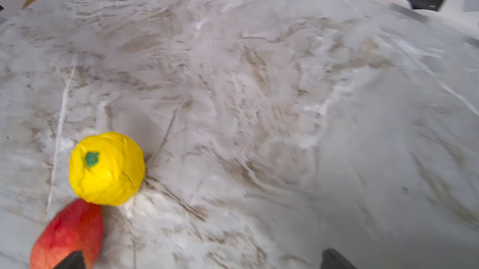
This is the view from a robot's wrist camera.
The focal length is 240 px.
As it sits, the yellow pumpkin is 6.4 cm tall.
